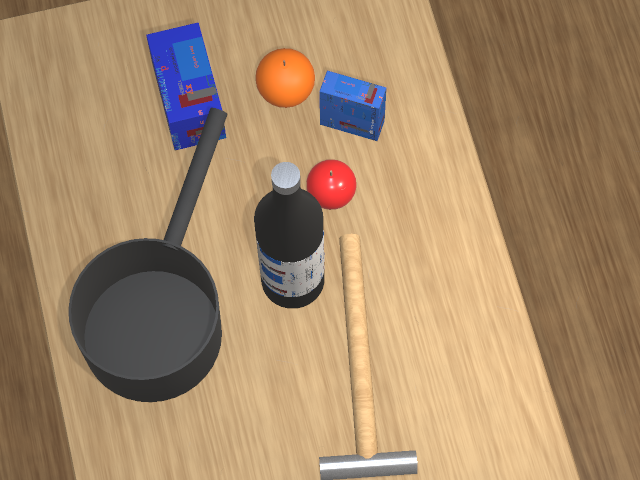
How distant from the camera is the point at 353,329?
6.472 ft

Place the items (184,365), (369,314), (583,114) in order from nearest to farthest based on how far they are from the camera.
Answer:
(184,365) → (369,314) → (583,114)

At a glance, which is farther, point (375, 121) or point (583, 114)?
point (583, 114)

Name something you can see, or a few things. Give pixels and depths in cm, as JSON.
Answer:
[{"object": "hammer", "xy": [361, 384], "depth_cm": 194.6}, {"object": "pot", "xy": [152, 302], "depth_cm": 201.0}]

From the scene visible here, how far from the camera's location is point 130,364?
1981 millimetres

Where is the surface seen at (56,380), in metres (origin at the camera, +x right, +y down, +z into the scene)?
(-0.308, 0.164, 1.979)

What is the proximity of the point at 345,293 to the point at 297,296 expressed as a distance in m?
0.061

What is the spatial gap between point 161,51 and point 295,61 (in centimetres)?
16.3

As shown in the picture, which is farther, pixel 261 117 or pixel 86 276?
pixel 261 117

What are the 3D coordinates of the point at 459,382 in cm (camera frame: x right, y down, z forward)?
(16.3, 16.6, 197.3)

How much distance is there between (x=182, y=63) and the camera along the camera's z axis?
2.046 meters

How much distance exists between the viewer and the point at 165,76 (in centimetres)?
204.0

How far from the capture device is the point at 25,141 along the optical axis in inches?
82.50

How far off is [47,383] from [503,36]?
1029 millimetres

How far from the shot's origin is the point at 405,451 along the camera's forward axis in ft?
6.305

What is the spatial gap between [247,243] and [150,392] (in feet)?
0.752

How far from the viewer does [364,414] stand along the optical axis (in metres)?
1.933

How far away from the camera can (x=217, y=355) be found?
1.983 m
